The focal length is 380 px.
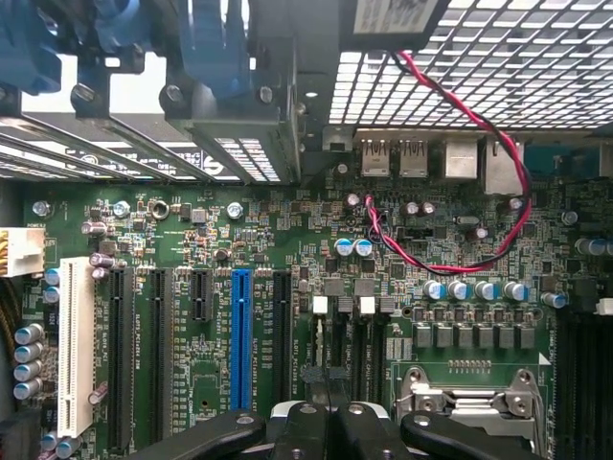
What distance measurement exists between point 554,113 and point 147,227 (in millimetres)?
186

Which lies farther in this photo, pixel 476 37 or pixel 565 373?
pixel 565 373

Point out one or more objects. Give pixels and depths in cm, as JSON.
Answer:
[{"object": "CPU socket", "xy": [469, 402], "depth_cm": 18.7}]

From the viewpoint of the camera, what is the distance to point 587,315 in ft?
0.618

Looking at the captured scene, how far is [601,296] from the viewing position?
0.189m

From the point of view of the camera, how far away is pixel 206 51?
7.0 centimetres

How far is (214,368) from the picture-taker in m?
0.193

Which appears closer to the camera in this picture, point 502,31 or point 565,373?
point 502,31

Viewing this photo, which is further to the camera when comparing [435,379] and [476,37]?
[435,379]

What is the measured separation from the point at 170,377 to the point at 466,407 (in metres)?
0.150

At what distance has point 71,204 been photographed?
19.4cm

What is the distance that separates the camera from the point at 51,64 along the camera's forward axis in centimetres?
7.8

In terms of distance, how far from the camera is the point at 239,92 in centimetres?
8.0

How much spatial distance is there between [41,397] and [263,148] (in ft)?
0.609

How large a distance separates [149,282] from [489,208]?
0.178 meters

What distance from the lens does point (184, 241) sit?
0.193m

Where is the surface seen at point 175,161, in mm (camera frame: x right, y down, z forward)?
(-48, -27, 139)

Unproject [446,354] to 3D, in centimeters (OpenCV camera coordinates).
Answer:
(7.2, 6.1, 19.2)
